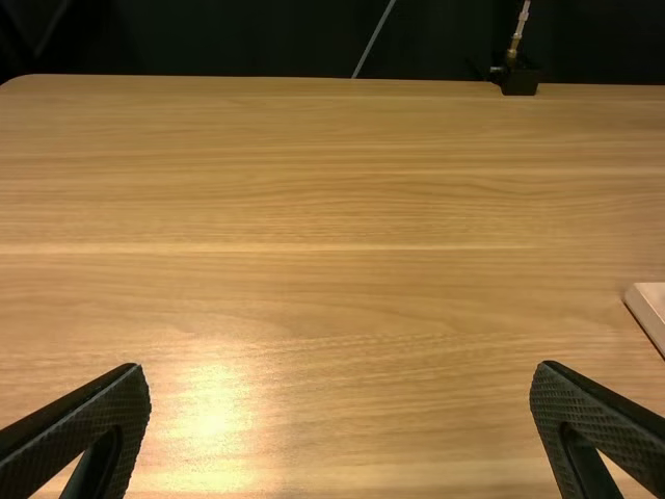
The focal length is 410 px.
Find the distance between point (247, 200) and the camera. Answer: 35.5 centimeters
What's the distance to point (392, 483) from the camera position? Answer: 19.1 centimeters
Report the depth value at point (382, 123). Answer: 47.3 centimeters
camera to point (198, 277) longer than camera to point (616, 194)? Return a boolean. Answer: false
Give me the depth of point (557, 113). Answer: 51.1 centimeters
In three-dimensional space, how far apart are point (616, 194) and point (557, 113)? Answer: 17.9 centimeters
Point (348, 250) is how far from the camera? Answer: 31.1 centimeters
